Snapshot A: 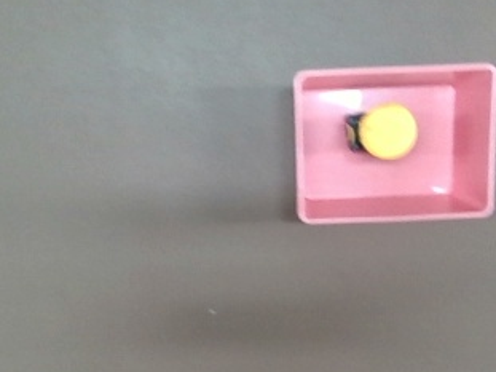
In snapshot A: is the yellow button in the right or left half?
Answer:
Right
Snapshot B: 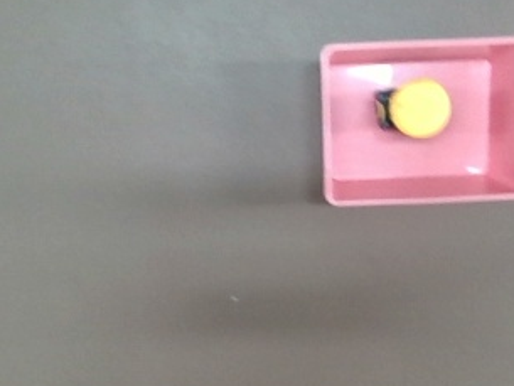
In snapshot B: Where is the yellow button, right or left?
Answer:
Right
